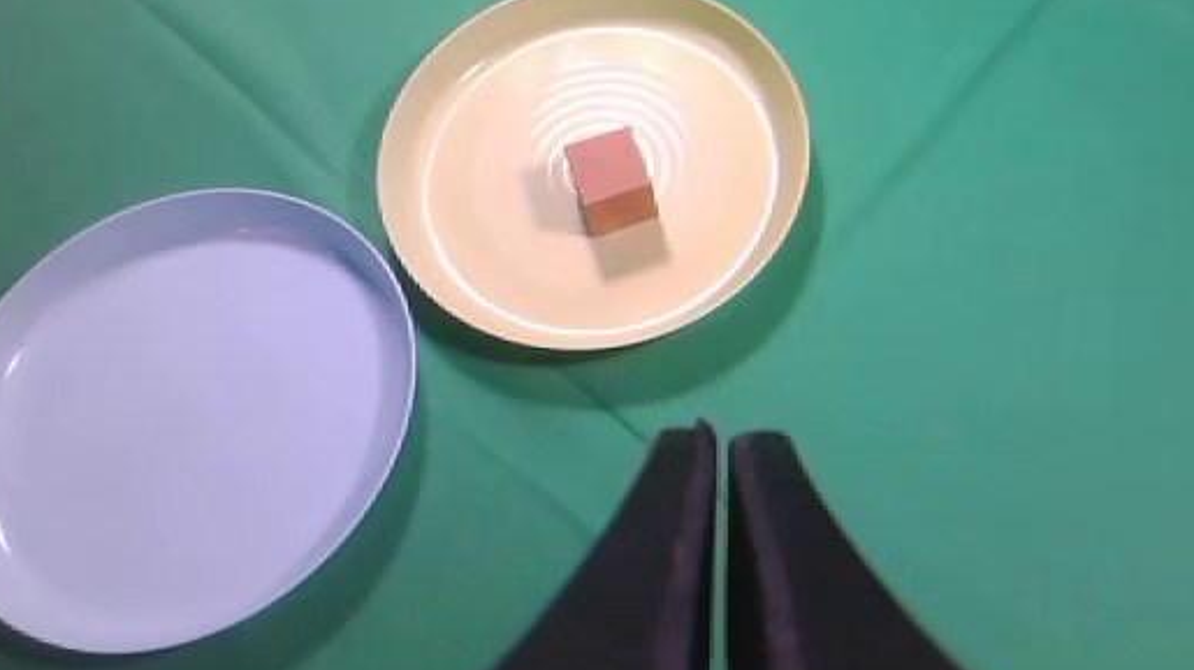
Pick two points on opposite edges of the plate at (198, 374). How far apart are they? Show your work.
Actual span ≈ 18.3 cm
Opposite edges: (194, 193), (194, 638)
Span in the image = 638 - 193 = 445 px
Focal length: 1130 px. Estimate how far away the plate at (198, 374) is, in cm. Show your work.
Distance from the camera = focal length · actual span / span in the image = 1130 · 18.3 / 445 = 46.5 cm
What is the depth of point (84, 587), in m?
0.431
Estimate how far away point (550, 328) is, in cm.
46.8
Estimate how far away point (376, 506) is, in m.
0.448
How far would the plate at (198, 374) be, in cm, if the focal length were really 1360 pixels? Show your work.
Distance from the camera = focal length · actual span / span in the image = 1360 · 18.3 / 445 = 55.9 cm
